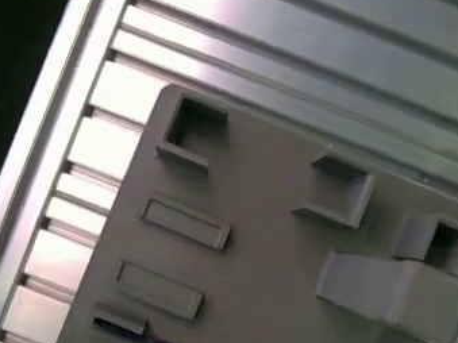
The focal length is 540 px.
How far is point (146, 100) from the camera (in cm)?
35.2
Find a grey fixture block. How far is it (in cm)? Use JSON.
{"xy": [410, 296], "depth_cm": 20.7}
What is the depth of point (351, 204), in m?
0.32
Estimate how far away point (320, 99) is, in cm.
35.3
